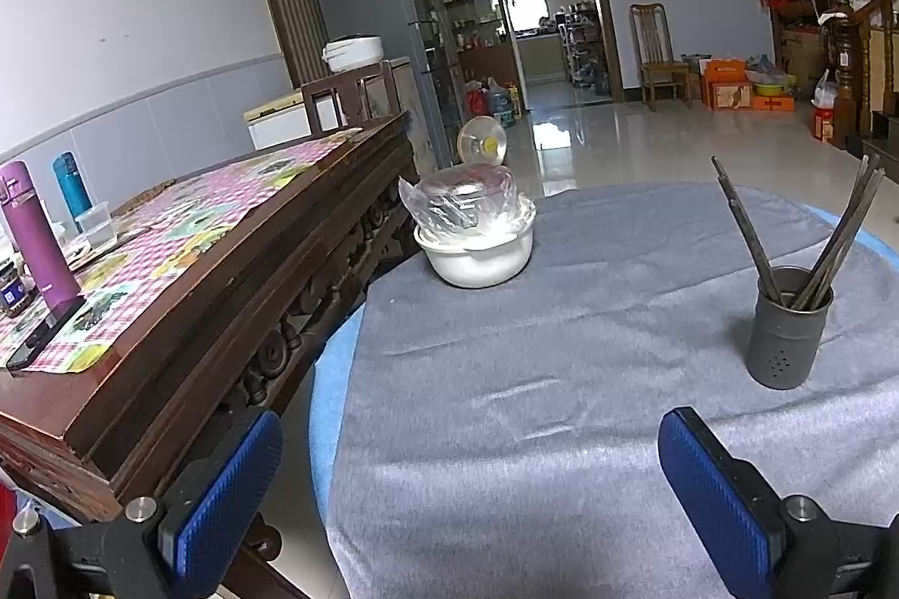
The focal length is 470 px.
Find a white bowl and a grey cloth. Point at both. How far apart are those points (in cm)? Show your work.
White bowl: at (466, 268), depth ≈ 64.2 cm
Grey cloth: at (507, 520), depth ≈ 34.3 cm
Gap in the image plane ≈ 21.5 cm
Depth gap = 64.2 - 34.3 = 29.9 cm
Total distance = √(gap in the image plane² + depth gap²) = √(21.5² + 29.9²) = 36.8 cm
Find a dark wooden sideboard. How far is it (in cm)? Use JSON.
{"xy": [231, 339], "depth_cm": 45.4}
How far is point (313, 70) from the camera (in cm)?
251.0
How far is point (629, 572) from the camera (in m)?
0.276
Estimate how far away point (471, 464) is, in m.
0.404
